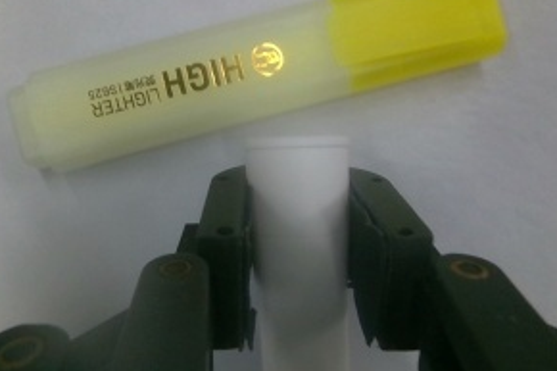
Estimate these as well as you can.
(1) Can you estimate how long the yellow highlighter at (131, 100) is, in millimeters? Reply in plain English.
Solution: From one end to the other, the yellow highlighter at (131, 100) is roughly 118 mm.
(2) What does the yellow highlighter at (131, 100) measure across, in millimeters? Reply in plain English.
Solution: In reality, the yellow highlighter at (131, 100) is 24 mm wide.
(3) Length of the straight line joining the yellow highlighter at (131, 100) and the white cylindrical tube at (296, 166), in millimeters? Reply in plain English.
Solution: Taking depth into account, the yellow highlighter at (131, 100) and the white cylindrical tube at (296, 166) are 42 mm apart.
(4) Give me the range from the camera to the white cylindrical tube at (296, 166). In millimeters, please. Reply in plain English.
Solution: Measured from the camera, the white cylindrical tube at (296, 166) is 85 mm away.
